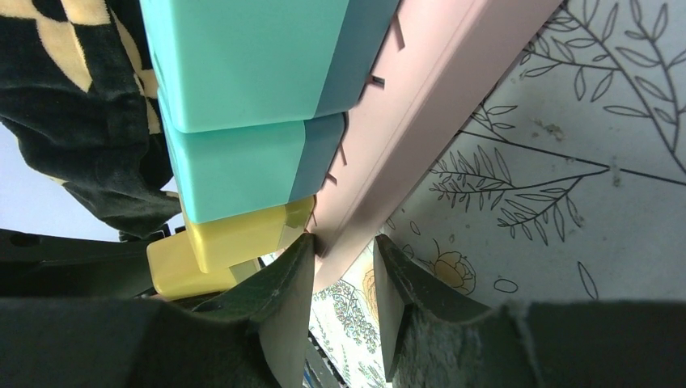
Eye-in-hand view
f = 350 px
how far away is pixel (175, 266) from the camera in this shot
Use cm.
15.2 centimetres
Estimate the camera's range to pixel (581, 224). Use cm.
8.0 centimetres
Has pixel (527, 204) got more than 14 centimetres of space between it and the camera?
Nope
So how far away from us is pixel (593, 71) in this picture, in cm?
7.0 centimetres
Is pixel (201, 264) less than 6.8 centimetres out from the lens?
Nope
